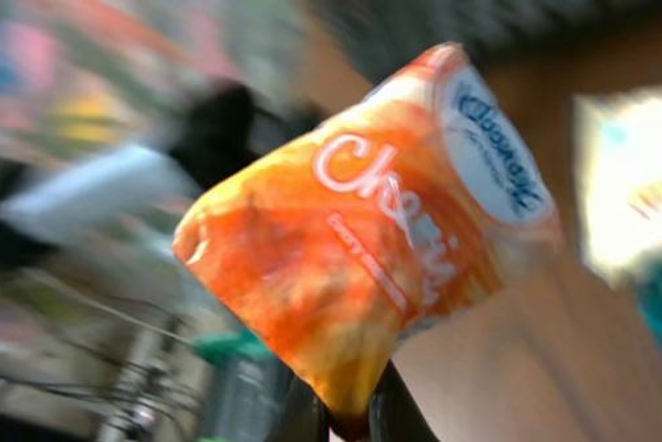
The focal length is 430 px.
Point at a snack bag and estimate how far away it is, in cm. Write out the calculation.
Location: (363, 235)
Edges: (255, 331), (501, 114)
Apparent span = √((501 - 255)² + (331 - 114)²) = 328 px
True span ≈ 6.8 cm
Depth = focal length · true span / apparent span = 430 · 6.8 / 328 = 8.9 cm
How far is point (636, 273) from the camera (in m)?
0.241
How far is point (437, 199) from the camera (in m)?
0.086
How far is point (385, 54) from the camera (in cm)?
45.5
